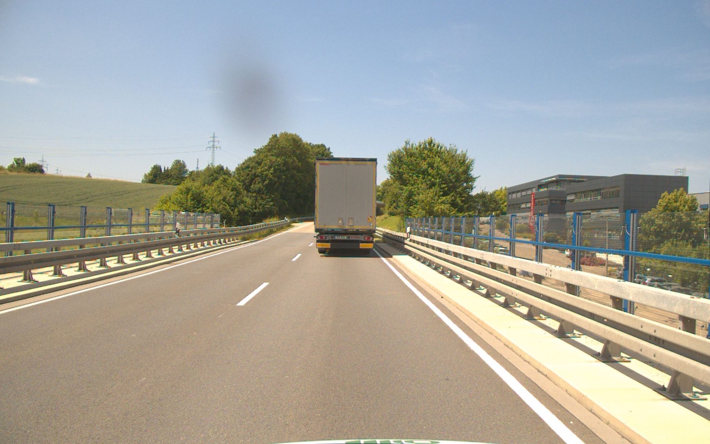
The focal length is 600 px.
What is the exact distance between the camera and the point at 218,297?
1162 centimetres

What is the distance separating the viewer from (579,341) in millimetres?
7160

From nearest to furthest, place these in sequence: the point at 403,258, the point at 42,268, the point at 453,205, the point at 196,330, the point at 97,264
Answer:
1. the point at 196,330
2. the point at 42,268
3. the point at 97,264
4. the point at 403,258
5. the point at 453,205

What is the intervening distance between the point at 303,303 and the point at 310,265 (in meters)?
9.02

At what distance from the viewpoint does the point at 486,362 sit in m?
6.46

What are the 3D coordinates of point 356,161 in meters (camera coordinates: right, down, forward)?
(-0.19, -2.22, 24.31)

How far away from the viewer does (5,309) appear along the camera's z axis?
9.64 m

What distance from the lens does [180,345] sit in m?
7.17

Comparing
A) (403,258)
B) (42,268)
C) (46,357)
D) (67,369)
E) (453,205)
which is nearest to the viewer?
(67,369)

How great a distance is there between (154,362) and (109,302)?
4.90 m

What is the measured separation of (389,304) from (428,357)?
4359 mm

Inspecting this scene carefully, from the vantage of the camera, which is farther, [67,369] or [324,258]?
[324,258]

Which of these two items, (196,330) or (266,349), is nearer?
(266,349)

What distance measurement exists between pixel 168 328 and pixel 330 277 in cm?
796

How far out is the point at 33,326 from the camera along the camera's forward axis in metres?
8.38

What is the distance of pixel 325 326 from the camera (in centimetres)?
869

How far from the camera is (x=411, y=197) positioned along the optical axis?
55.5 metres

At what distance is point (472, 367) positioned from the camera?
250 inches

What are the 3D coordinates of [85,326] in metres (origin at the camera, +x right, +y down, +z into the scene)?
(-3.84, 1.44, 8.34)

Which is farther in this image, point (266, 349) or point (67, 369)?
point (266, 349)

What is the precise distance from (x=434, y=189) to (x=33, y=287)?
1711 inches

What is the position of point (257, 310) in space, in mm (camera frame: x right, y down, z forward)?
(-1721, 1466, 9994)

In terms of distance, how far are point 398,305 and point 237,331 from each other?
3.65 m
